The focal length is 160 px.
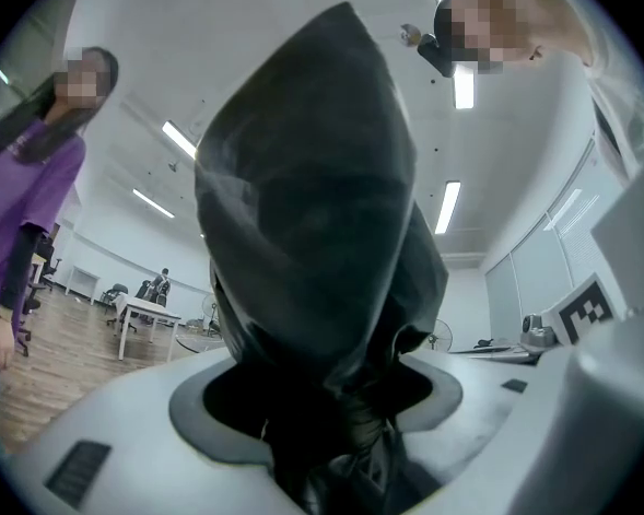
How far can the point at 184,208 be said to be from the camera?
3.787 m

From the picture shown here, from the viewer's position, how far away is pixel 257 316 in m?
0.064

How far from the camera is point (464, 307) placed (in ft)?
9.568

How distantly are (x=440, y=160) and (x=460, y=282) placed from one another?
2716mm

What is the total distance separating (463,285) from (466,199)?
193.4 cm

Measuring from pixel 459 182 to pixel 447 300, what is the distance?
2.657 metres

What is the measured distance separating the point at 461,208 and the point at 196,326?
8.193 metres

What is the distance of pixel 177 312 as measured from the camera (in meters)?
4.141

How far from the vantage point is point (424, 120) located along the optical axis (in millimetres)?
1782

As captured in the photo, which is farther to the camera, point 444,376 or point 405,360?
point 405,360

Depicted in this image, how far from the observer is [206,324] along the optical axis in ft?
15.914

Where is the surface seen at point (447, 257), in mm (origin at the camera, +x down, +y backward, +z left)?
(-13, -3507, -3093)

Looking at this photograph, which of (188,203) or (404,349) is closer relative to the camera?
(404,349)

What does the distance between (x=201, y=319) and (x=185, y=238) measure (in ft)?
9.361

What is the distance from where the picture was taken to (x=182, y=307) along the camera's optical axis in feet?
14.034

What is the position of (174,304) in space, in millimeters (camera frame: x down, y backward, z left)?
(1465, -4058, 4654)

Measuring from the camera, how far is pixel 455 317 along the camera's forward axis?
2.926m

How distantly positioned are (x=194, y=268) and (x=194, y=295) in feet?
3.080

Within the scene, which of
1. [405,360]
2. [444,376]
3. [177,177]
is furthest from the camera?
[177,177]

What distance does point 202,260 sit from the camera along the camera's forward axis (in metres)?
4.919

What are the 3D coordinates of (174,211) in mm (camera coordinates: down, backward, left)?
(-1360, -3761, 4275)

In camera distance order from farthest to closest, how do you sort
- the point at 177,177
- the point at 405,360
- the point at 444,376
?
the point at 177,177 > the point at 405,360 > the point at 444,376

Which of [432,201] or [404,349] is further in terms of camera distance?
[432,201]
